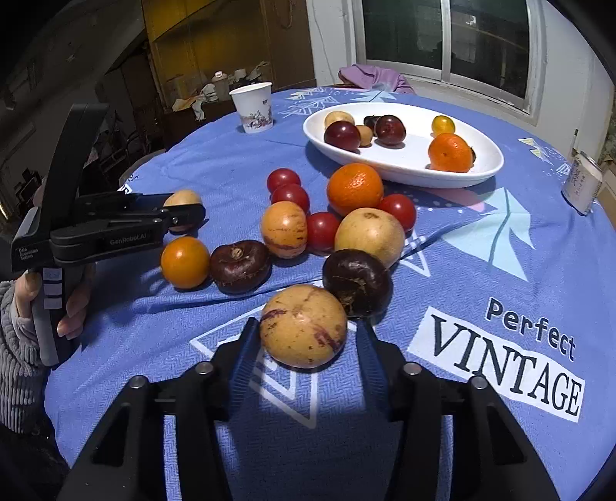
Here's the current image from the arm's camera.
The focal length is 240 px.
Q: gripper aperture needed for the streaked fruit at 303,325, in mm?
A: ~42 mm
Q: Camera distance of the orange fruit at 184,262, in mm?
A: ~140 mm
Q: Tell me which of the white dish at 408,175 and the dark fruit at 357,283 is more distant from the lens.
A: the white dish
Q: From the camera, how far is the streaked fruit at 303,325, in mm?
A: ~102 mm
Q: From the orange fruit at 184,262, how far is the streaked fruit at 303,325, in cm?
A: ~9.2 cm
